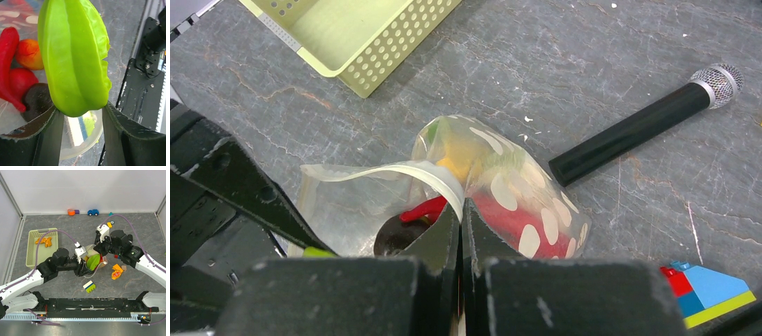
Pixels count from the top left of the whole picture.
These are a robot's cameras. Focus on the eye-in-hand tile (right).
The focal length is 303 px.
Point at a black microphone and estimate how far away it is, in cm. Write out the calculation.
Pixel: (645, 125)
Endpoints: (550, 170), (739, 73)
Span in pixels = √((739 - 550)² + (170 - 73)²) = 212 px
Actual span ≈ 22.5 cm
Depth = focal length · actual span / span in pixels = 303 · 22.5 / 212 = 32.2 cm
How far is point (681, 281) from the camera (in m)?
0.302
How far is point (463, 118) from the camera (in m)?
0.382
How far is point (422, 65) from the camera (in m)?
0.424
